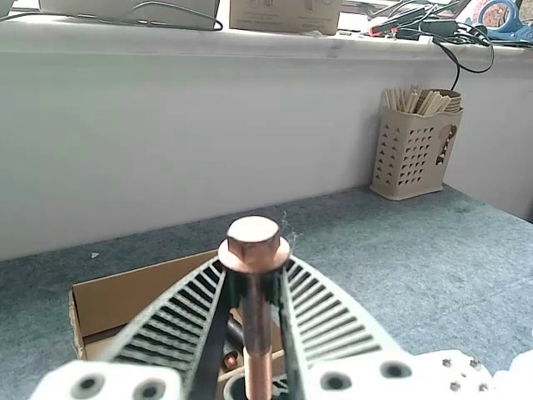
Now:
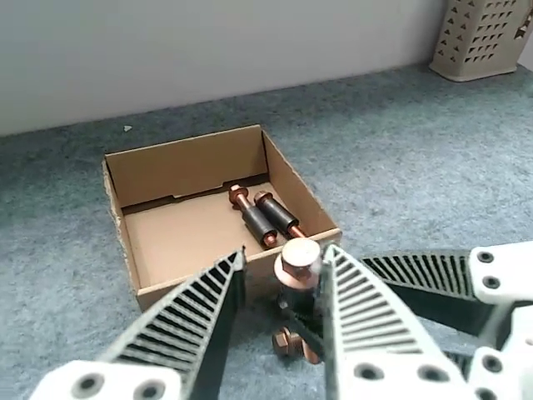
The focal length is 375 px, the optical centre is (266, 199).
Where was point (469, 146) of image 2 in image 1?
[409, 258]
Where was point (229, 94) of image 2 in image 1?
[193, 218]
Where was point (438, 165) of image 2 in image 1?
[384, 277]
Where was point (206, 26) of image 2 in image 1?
[172, 163]
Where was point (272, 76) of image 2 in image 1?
[232, 201]
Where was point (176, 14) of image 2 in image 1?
[145, 155]
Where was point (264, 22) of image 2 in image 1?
[223, 159]
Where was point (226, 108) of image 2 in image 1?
[189, 232]
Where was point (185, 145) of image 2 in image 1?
[149, 271]
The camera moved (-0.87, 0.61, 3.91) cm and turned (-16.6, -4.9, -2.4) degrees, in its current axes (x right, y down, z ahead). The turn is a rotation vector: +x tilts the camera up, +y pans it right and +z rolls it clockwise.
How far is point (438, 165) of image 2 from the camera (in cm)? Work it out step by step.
Match in image 1: (384, 277)
Lens distortion: small
Corrected for the turn = (384, 277) rotated by (16.6, 4.9, 2.4) degrees = (417, 173)
Disparity in x = 417 - 438 = -21 px
Pixels from centre = 417 - 266 = 151 px
Depth = (focal length * move right - pixels from centre * move ahead) / disparity = (375 * (-0.87) - 151 * 3.91) / (-21) = (-326.25 - 590.41) / (-21) = -916.66 / (-21) = 43.7 cm
